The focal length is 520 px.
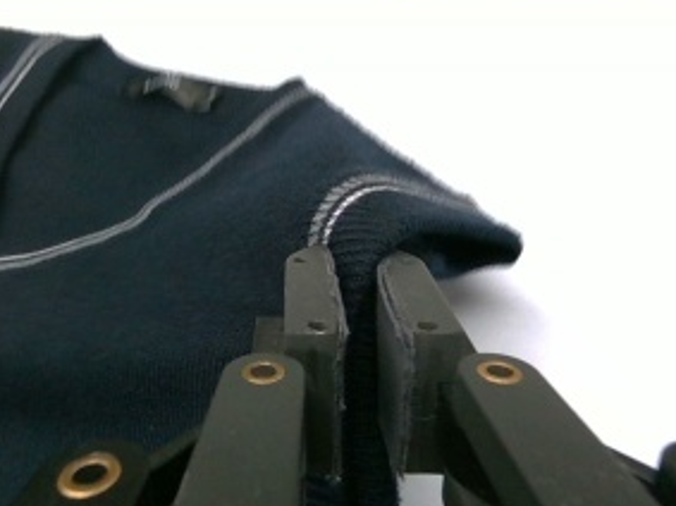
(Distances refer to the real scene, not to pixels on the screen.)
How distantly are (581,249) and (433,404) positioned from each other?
0.130 meters

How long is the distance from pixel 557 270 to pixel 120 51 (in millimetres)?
281

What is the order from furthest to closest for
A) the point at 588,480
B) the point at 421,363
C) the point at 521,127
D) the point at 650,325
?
the point at 521,127 → the point at 650,325 → the point at 421,363 → the point at 588,480

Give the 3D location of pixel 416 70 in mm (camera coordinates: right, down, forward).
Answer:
(38, -88, 254)

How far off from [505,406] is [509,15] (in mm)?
249

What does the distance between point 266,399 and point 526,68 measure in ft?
0.732

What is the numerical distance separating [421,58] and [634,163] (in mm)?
109

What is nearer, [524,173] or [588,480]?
[588,480]

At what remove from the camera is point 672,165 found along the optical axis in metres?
0.200

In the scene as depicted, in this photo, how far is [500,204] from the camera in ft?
0.671

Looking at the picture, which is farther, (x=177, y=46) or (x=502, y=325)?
(x=177, y=46)

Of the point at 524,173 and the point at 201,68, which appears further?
the point at 201,68

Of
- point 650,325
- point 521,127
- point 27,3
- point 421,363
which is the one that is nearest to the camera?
point 421,363

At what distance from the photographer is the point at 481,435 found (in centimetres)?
6.3

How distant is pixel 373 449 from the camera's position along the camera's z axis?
0.095 m

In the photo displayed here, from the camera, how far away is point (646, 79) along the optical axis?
0.224 meters

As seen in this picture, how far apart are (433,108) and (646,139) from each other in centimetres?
8.5

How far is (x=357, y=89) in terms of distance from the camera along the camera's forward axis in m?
0.255

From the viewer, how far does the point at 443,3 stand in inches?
10.95

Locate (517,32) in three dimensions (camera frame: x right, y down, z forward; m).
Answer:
(0.086, -0.106, 0.255)

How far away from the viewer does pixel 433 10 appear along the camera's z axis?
0.276 m

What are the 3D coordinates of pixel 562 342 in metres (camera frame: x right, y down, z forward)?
(0.072, 0.029, 0.172)

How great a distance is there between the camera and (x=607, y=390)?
16.2cm
